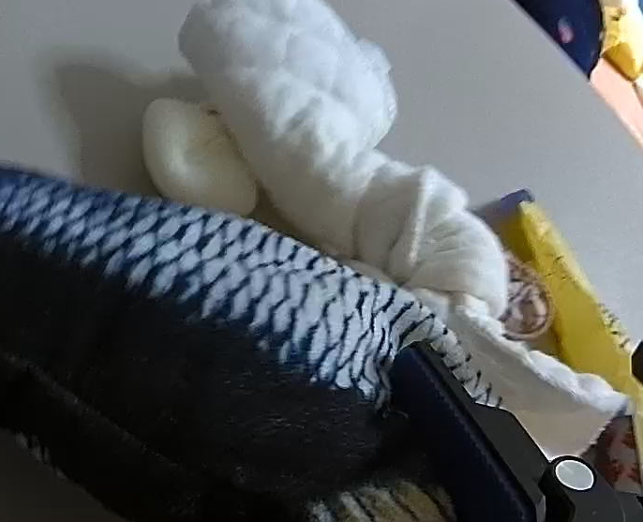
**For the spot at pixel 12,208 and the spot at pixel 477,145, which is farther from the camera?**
spot at pixel 477,145

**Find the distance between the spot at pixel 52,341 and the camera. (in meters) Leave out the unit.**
0.092

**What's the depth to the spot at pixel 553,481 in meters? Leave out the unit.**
0.078

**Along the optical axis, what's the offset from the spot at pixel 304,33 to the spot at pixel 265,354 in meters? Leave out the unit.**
-0.080

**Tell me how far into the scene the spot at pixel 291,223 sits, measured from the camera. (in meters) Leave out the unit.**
0.183

